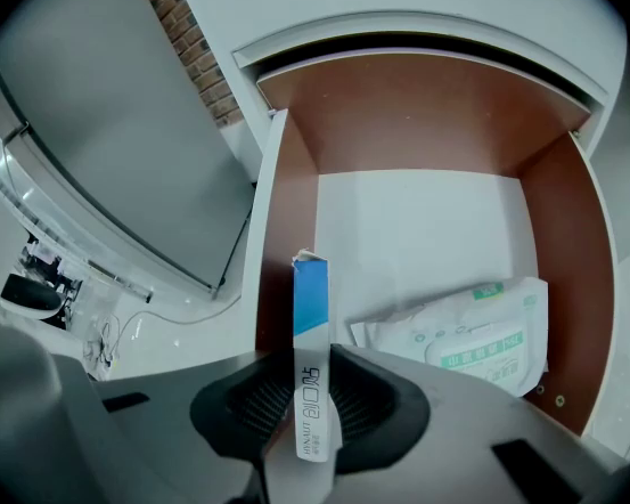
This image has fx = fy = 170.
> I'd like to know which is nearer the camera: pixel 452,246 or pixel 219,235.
Pixel 452,246, by the look of it.
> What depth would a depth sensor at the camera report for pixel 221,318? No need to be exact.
53cm or so.
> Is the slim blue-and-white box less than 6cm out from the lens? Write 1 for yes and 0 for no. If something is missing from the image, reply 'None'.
0
